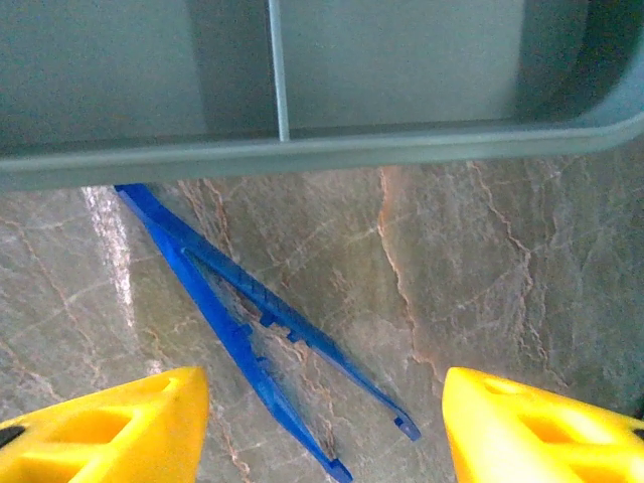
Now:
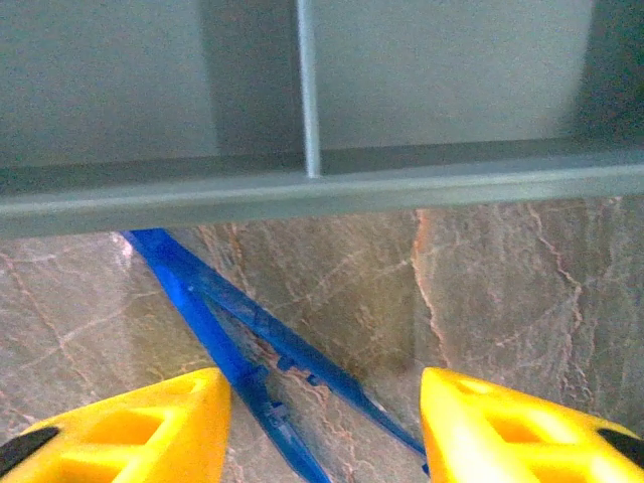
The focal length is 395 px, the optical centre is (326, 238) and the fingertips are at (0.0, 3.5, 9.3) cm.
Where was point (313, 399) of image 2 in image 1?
[294, 358]
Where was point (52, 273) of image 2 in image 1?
[59, 239]
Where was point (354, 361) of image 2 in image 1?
[330, 322]
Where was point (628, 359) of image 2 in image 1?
[576, 320]
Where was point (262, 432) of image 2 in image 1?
[248, 389]
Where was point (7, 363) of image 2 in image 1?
[16, 324]
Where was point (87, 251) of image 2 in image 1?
[90, 219]
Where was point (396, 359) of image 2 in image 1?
[368, 320]
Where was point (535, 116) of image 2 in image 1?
[481, 100]
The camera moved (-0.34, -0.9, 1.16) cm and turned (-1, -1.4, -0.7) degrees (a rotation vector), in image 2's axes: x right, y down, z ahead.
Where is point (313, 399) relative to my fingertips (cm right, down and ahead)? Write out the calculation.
In image 1: (294, 358)
Lens distortion: small
With the camera's turn undone = (294, 358) rotated by (1, 1.4, 0.7) degrees = (302, 350)
Parallax in y = 350 − 399 = -49 px
Pixels from centre = 350 − 238 = 112 px
Depth = (focal length × move down − pixels from centre × move ahead) ÷ parallax = (395 × (-0.9) − 112 × 1.16) ÷ (-49) = (-355.5 − 129.92) ÷ (-49) = -485.42 ÷ (-49) = 9.9 cm
Right of the camera = (x − centre x) × depth ÷ focal length = (313 − 326) × 9.9 ÷ 395 = -0.3 cm
Down from the camera = (y − centre y) × depth ÷ focal length = (399 − 238) × 9.9 ÷ 395 = 4.0 cm
Offset = (right, down, depth) − fingertips = (-0.3, 4.0, 9.9) − (0.0, 3.5, 9.3) = (-0.3, 0.5, 0.6) cm
Between the fingers? yes
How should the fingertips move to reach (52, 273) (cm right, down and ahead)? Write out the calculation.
In image 1: (59, 239)
Lens distortion: small
With the camera's turn undone = (59, 239) rotated by (1, 1.4, 0.7) degrees = (73, 229)
Parallax in y = 229 − 273 = -44 px
Pixels from centre = 229 − 238 = -9 px
Depth = (focal length × move down − pixels from centre × move ahead) ÷ parallax = (395 × (-0.9) − (-9) × 1.16) ÷ (-44) = (-355.5 − (-10.44)) ÷ (-44) = -345.06 ÷ (-44) = 7.8 cm
Right of the camera = (x − centre x) × depth ÷ focal length = (52 − 326) × 7.8 ÷ 395 = -5.4 cm
Down from the camera = (y − centre y) × depth ÷ focal length = (273 − 238) × 7.8 ÷ 395 = 0.7 cm
Offset = (right, down, depth) − fingertips = (-5.4, 0.7, 7.8) − (0.0, 3.5, 9.3) = (-5.4, -2.8, -1.5) cm
Between the fingers? no
